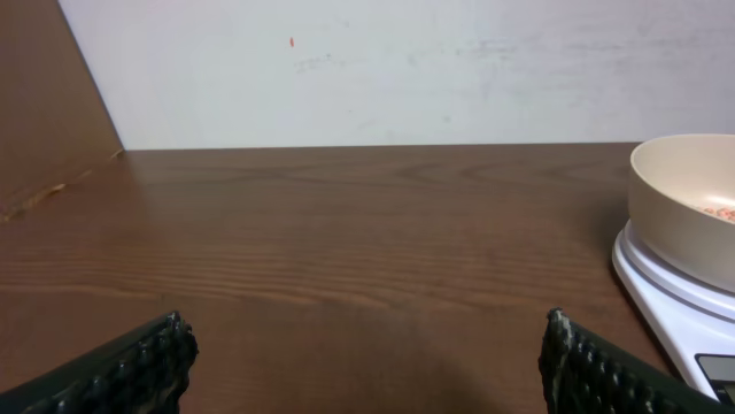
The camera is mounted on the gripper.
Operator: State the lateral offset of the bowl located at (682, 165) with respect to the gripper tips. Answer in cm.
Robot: right 28.4 cm
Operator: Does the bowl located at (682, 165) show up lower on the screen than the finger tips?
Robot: no
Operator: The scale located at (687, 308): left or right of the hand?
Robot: right
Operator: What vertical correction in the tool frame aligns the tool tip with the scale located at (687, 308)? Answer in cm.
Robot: down 11.1 cm
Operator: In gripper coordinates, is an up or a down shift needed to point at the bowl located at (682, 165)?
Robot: down
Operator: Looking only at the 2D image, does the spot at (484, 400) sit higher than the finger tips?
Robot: no
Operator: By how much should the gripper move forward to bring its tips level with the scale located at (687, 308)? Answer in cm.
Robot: approx. 13.8 cm
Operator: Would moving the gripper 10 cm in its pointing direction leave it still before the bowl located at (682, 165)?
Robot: yes
